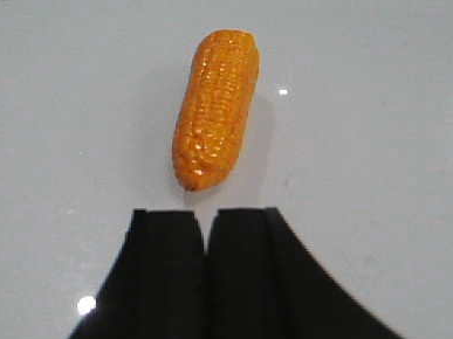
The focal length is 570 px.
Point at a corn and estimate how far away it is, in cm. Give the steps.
Pixel: (210, 128)
Opposite edges: (183, 103), (246, 118)
Apparent size = √((246 - 183)² + (118 - 103)²) = 65 px
Physical size ≈ 3.8 cm
Distance = focal length × physical size / apparent size = 570 × 3.8 / 65 = 33.3 cm
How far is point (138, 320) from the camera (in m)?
0.081
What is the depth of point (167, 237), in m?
0.102
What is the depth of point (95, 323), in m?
0.081
